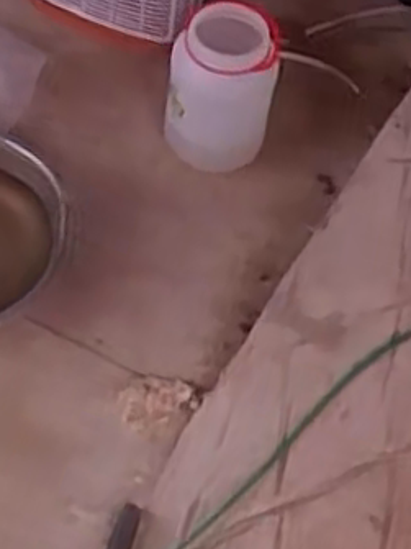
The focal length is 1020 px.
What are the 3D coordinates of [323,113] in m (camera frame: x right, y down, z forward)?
(0.222, -0.302, 1.910)

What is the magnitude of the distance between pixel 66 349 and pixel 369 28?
3.251 feet

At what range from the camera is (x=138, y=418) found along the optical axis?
153.2cm

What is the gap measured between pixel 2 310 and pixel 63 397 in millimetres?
173

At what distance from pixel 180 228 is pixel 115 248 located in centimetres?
12.2

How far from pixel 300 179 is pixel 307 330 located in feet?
1.297

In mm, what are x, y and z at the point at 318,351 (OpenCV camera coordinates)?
(167, 112, 1552)

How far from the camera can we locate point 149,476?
1496 mm

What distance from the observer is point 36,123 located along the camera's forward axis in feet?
6.125

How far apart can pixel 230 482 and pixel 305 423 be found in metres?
0.136

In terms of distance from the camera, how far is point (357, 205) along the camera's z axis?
1644mm

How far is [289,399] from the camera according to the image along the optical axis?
5.033 feet

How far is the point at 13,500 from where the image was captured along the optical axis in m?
1.464

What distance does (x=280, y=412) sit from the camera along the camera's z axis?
152.7 centimetres

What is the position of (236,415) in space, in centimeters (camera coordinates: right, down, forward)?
(4.5, 20.2, 153.0)

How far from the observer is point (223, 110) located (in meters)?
1.702

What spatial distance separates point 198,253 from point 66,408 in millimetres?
351

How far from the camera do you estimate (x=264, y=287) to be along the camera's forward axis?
5.604 feet
